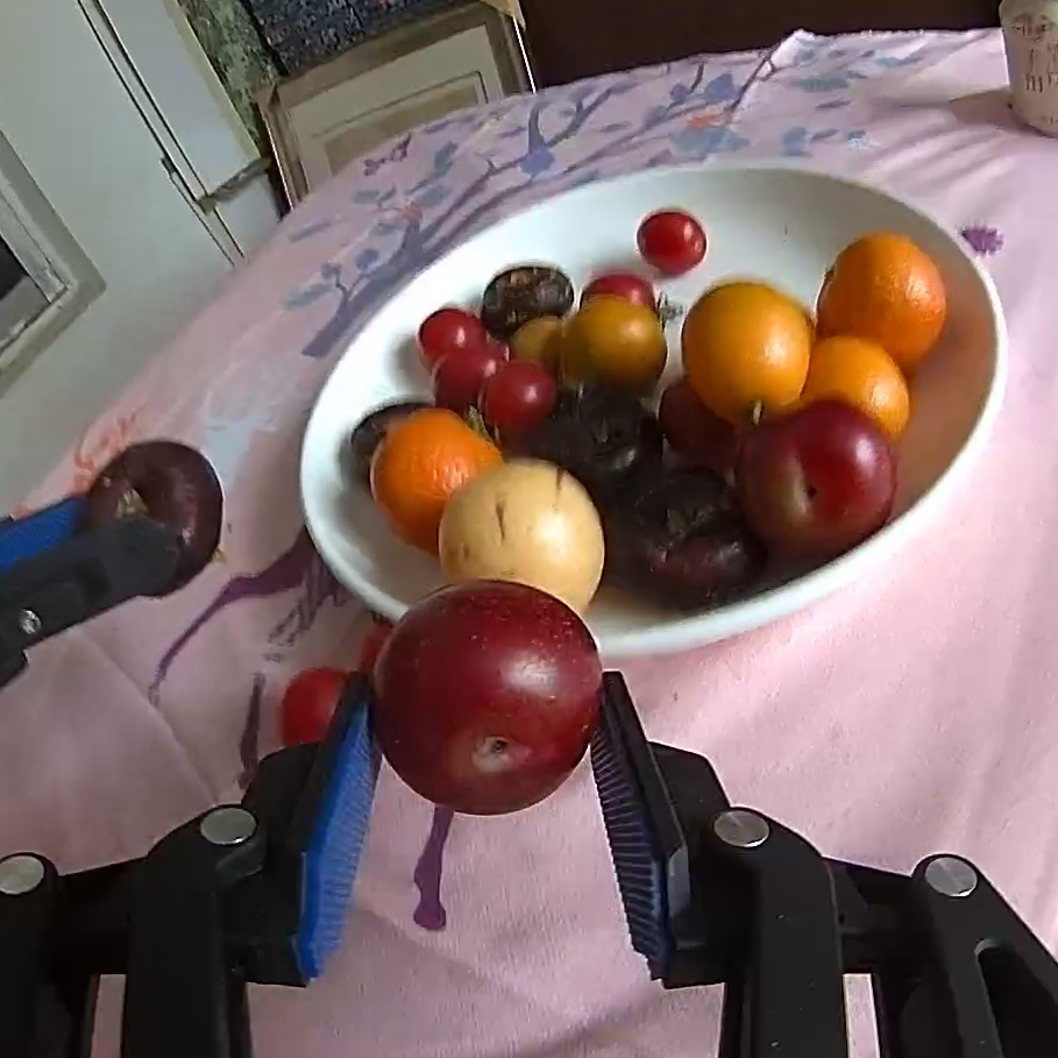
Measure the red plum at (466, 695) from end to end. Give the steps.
Actual span ~ 3.6 cm
Endpoints: (373, 686), (598, 709)
Apparent span = sqrt((598 - 373)**2 + (709 - 686)**2) = 226 px
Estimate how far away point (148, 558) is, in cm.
15.0
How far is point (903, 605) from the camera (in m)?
0.17
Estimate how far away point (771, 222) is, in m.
0.28
